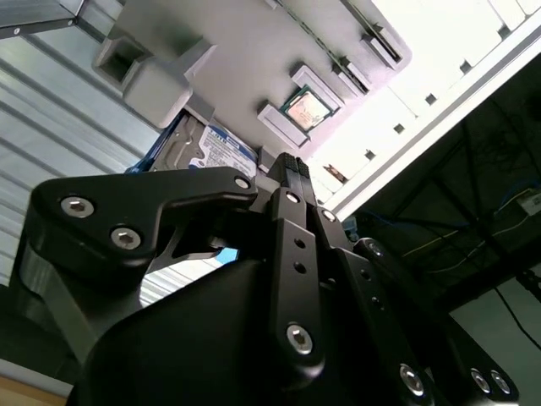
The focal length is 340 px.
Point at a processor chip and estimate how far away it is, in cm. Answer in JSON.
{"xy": [307, 110], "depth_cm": 32.1}
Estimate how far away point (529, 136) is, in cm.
123.3
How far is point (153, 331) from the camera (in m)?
0.06
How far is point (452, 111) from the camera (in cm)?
34.0
